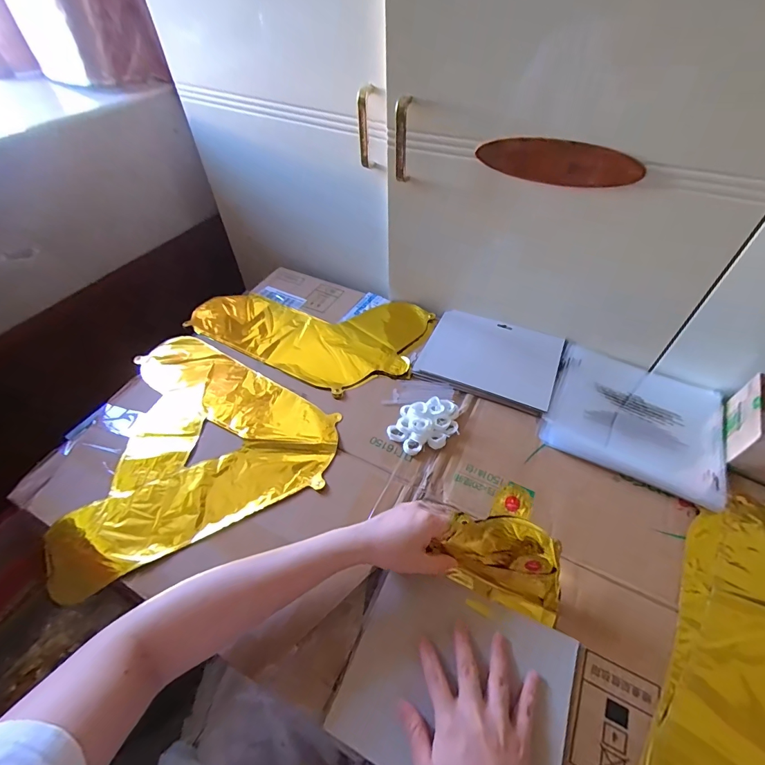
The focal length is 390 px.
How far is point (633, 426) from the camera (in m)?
0.54
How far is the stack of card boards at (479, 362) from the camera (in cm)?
62.4
